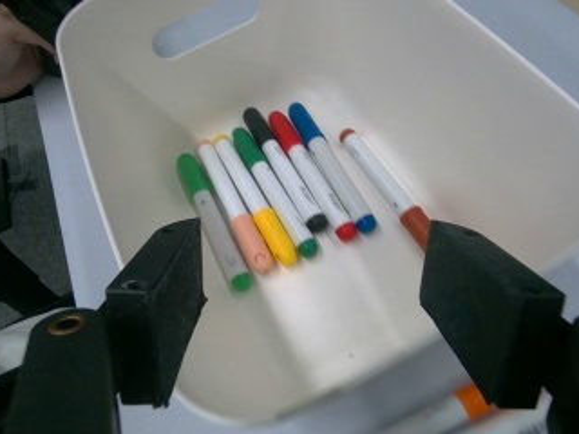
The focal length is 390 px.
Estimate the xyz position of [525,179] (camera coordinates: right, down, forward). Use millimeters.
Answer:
(113, -18, 191)

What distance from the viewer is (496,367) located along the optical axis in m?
0.075

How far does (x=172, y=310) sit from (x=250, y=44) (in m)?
0.275

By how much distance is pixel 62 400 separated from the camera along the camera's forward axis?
0.168 ft

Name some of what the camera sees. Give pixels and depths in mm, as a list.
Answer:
- yellow-capped marker (257, 201): 298 mm
- black marker (286, 172): 307 mm
- orange-brown marker (384, 188): 293 mm
- blue marker (332, 167): 309 mm
- peach cap (252, 243): 282 mm
- green-capped marker (214, 221): 298 mm

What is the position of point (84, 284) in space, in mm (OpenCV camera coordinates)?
(-166, 55, 310)

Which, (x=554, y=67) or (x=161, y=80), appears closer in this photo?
(x=161, y=80)

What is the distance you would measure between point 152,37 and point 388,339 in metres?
0.259

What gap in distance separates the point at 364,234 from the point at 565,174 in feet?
0.464

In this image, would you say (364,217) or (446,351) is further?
(364,217)

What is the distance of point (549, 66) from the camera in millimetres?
346

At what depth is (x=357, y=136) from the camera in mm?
315

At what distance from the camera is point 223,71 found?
31.3 cm

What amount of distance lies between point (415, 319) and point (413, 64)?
161 mm

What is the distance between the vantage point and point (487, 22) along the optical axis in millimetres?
377

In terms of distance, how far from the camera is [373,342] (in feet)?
0.848

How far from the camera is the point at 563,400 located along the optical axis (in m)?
0.069

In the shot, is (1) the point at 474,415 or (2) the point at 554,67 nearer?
(1) the point at 474,415
